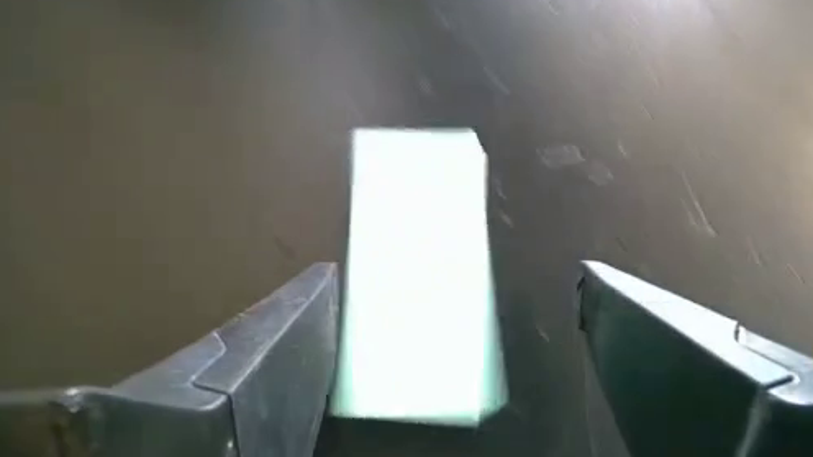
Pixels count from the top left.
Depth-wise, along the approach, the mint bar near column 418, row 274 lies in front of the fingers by 0.011 metres.
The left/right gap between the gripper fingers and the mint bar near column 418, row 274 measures 0.010 metres left.
